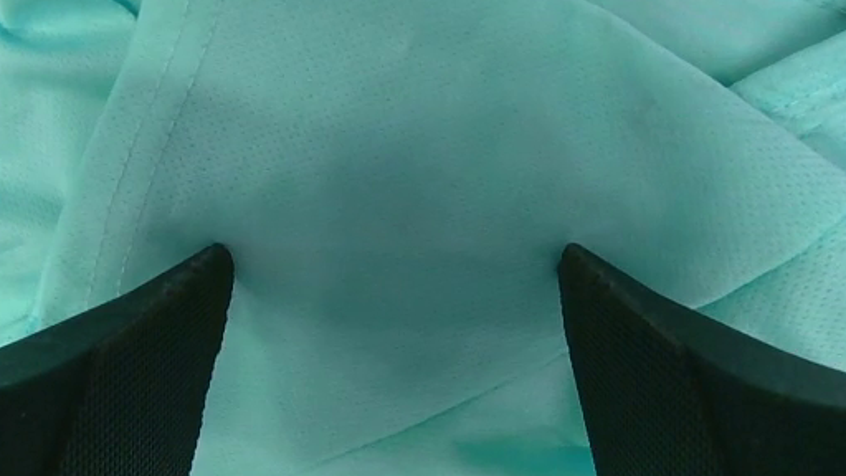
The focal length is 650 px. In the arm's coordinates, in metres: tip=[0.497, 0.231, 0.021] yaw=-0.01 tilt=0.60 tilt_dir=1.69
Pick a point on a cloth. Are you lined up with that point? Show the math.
Cloth: pixel (190, 10)
Going straight down, the gripper lands at: (392, 257)
Error right in the picture ≈ -0.041 m
Error up in the picture ≈ 0.055 m
Picture right, in the arm's axes = (cos(yaw), sin(yaw)) = (cos(-0.01), sin(-0.01)) = (1.000, -0.010)
Picture up, in the arm's axes = (-sin(yaw), cos(yaw)) = (0.010, 1.000)
Move = error right × picture right + error up × picture up = -0.041 × (1.000, -0.010) + 0.055 × (0.010, 1.000) = (-0.040, 0.055) m
New position = tip + move = (0.497, 0.231) + (-0.040, 0.055) = (0.457, 0.286) m
Distance to move = √((-0.040)² + 0.055²) = 0.068 m
Lined up (within 0.02 m)? 0.068 ≥ 0.02, so no
